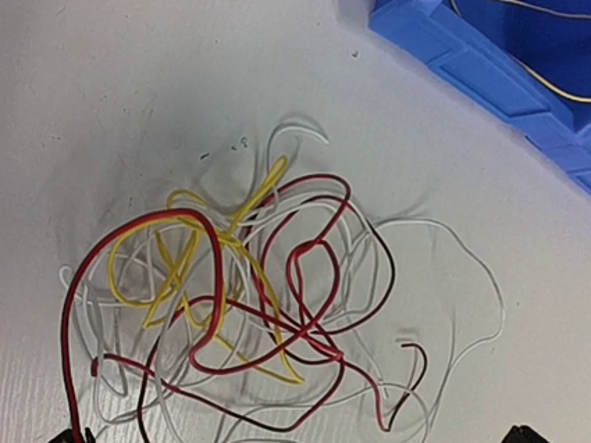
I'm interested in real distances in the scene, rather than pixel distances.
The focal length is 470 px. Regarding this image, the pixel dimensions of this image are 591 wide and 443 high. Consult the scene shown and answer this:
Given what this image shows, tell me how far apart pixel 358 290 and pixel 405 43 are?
12.9 cm

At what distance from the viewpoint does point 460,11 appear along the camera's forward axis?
28.2 centimetres

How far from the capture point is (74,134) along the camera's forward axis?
17.7 cm

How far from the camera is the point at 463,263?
0.915ft

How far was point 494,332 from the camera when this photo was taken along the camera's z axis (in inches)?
11.58

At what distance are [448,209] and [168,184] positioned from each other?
0.541 ft

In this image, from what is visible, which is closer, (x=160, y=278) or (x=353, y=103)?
(x=160, y=278)

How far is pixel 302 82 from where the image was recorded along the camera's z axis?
0.747 feet

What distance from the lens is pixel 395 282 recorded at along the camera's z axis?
252mm

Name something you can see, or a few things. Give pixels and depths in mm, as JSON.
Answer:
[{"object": "bin", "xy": [477, 49], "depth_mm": 215}]

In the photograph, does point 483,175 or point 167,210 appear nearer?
point 167,210

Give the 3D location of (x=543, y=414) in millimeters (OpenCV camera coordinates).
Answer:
(201, 157, 328)

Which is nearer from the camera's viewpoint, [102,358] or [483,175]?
[102,358]

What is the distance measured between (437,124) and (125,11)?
0.184 meters

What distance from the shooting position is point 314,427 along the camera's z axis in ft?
0.744

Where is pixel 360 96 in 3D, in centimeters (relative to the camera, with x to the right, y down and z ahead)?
(3.5, -6.6, 24.5)

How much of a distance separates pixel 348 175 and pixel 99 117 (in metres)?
0.124

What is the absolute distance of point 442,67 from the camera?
237mm
